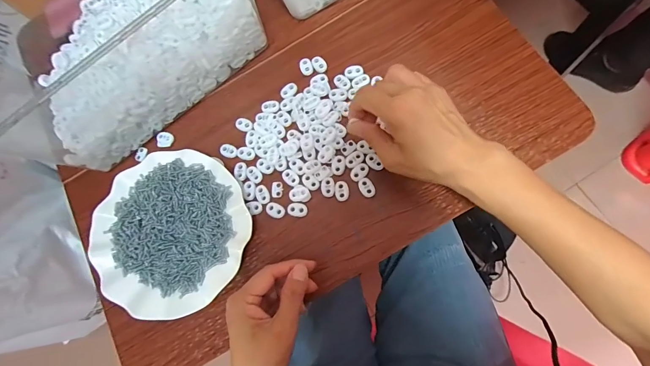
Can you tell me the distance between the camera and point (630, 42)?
716 mm

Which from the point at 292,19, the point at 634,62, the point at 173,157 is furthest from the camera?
the point at 634,62

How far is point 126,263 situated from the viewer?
0.375 metres

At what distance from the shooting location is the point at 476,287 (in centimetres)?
45.6

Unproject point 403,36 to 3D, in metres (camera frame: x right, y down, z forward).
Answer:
(0.096, -0.180, 0.407)

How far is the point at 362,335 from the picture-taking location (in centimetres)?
46.4

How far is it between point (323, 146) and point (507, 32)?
0.250 metres

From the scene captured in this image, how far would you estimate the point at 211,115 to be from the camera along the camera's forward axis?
45.4cm

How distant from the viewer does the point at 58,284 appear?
753 mm

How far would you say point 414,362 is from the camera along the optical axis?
424mm

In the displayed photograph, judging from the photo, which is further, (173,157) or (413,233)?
(173,157)

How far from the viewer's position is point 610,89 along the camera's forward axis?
84.5cm

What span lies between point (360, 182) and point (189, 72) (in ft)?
0.773

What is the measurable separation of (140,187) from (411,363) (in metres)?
0.400

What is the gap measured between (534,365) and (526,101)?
0.345 m

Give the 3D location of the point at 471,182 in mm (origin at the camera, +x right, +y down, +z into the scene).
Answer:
(125, -1, 285)

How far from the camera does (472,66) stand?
390 millimetres

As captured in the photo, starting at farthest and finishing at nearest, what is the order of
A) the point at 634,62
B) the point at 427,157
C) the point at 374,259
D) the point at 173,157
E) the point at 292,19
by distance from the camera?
the point at 634,62 > the point at 292,19 > the point at 173,157 > the point at 374,259 > the point at 427,157

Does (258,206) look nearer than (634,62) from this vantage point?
Yes

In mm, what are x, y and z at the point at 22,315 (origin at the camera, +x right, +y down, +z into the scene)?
(-573, 250, 629)

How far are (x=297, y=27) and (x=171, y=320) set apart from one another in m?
0.391

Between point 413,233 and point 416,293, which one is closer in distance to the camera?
point 413,233

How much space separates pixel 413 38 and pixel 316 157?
0.189 m
